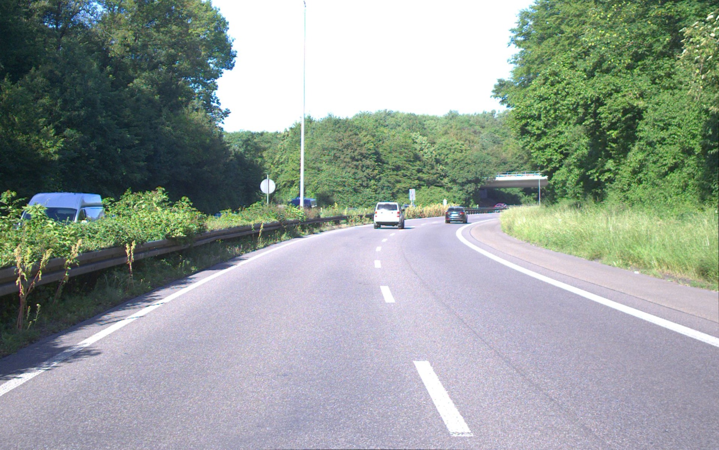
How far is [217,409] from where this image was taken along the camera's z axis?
971 cm

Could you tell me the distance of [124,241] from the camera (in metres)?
21.4

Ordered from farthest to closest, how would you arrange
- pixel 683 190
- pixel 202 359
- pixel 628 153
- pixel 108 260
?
1. pixel 628 153
2. pixel 683 190
3. pixel 108 260
4. pixel 202 359

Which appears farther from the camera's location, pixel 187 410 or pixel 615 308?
pixel 615 308

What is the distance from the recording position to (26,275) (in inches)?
587

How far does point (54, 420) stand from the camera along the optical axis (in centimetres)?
911

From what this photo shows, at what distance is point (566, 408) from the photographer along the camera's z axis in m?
10.1

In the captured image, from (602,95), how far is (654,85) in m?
2.24

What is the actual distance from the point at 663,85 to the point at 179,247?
32.6 metres

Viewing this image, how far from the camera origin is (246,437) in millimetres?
8527

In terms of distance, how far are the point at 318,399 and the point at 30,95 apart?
6781cm

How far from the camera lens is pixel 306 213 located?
214 feet

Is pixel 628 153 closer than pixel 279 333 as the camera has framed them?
No

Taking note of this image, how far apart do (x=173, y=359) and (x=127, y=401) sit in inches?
105

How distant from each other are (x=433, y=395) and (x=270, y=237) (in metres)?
39.0

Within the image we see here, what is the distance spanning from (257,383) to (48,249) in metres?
5.79

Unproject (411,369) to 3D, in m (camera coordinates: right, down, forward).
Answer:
(0.52, 1.42, 12.34)

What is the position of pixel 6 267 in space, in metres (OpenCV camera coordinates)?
(-3.82, 0.52, 14.00)

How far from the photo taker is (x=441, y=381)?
11440mm

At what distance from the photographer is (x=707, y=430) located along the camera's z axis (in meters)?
9.04

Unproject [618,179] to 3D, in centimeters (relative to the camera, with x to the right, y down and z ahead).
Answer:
(1289, -203, 6324)

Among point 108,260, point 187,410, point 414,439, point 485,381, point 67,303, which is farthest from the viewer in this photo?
point 108,260

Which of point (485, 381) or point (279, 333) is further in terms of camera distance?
point (279, 333)
